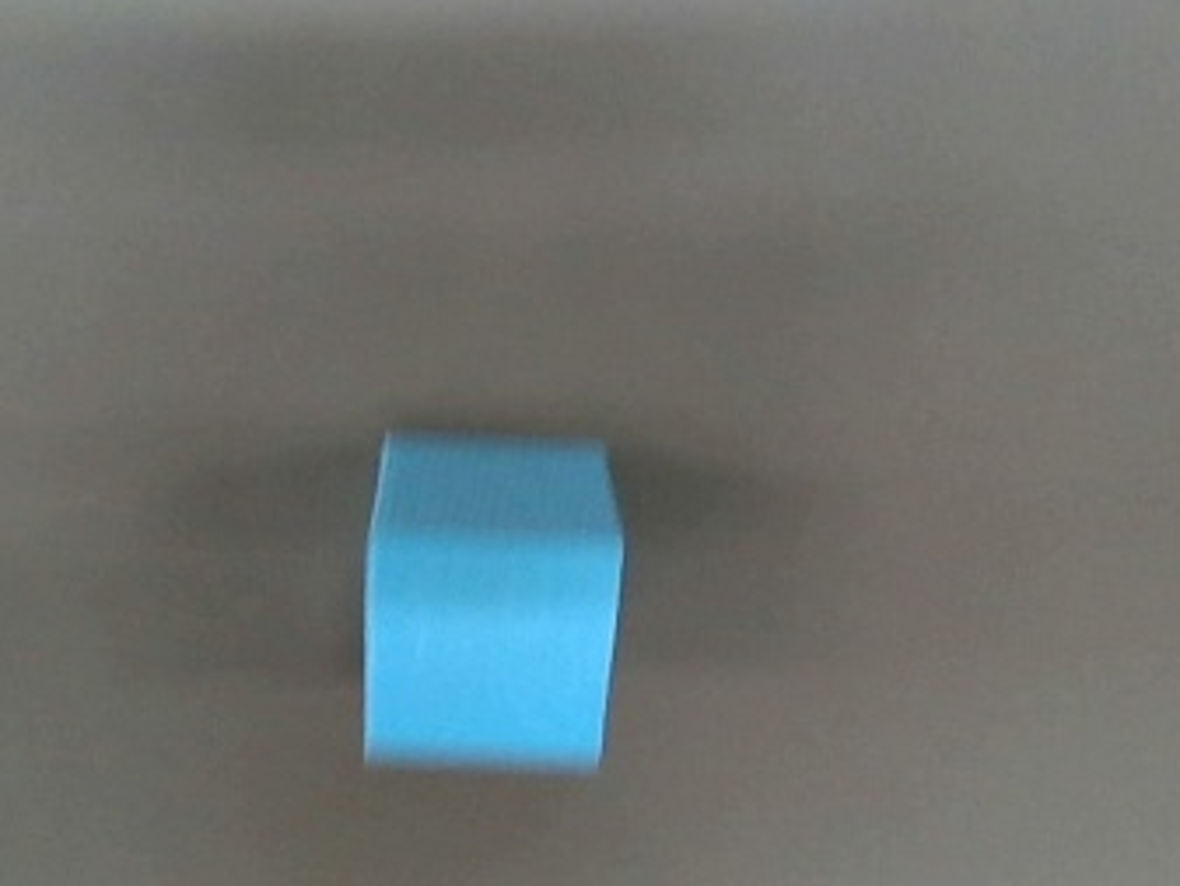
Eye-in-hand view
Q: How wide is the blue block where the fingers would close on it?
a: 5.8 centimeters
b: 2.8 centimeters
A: a
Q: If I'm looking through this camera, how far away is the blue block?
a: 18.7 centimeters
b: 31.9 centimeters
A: b
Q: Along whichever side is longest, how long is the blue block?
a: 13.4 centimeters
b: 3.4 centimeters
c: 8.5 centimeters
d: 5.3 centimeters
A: c
